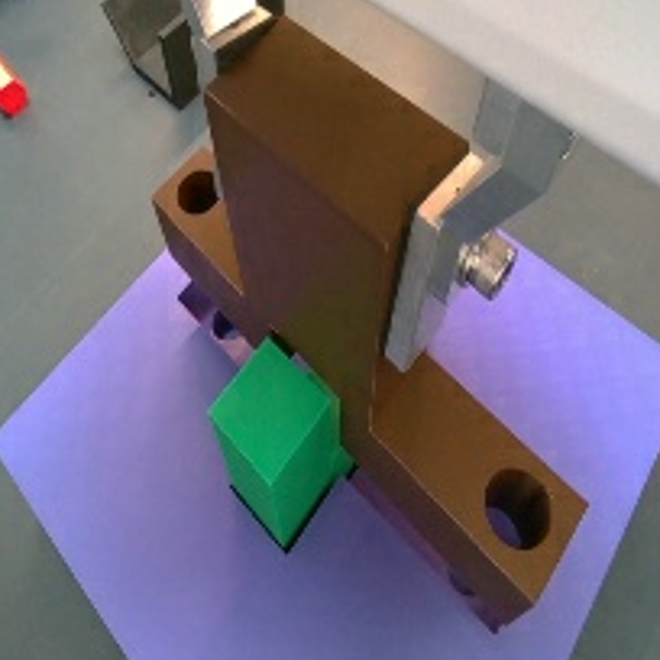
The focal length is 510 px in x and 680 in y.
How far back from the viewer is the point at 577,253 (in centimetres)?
33.5

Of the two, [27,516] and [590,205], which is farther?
[590,205]

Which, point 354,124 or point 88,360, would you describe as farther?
point 88,360

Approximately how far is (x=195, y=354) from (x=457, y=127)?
0.244m

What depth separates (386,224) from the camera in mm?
117

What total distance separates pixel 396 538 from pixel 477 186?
0.134 meters

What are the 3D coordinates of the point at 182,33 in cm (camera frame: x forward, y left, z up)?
(36.3, 10.7, 16.2)

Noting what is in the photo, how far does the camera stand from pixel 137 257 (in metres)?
0.335

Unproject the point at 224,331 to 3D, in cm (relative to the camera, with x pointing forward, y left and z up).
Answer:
(28.2, 5.9, -0.1)

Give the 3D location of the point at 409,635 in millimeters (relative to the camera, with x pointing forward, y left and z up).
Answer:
(193, -30, -87)

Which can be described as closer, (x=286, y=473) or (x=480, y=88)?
(x=286, y=473)

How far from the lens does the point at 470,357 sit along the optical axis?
0.243 metres

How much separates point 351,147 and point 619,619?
0.224 metres

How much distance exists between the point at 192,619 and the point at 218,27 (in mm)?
160

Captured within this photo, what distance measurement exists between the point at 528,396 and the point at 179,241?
0.167 meters

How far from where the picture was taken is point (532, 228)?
34.4 cm

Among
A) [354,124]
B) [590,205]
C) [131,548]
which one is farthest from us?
[590,205]

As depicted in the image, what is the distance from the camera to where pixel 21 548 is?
25.5cm

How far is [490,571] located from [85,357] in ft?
0.636

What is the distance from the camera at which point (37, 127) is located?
388 millimetres

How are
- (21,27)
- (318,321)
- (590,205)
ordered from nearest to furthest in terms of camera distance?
1. (318,321)
2. (590,205)
3. (21,27)

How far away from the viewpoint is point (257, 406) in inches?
6.76

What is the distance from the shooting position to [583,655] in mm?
240
